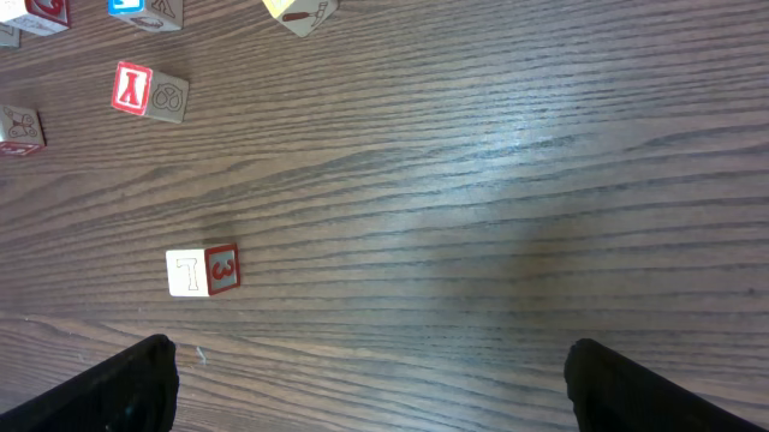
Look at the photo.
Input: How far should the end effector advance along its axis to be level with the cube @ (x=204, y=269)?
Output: 5.0 inches.
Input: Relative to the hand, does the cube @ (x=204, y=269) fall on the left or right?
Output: Left.
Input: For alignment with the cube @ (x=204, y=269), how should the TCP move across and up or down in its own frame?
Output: 4.2 inches left, 2.2 inches down.
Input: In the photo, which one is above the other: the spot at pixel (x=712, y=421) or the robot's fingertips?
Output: The robot's fingertips.
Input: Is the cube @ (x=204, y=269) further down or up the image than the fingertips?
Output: Up.
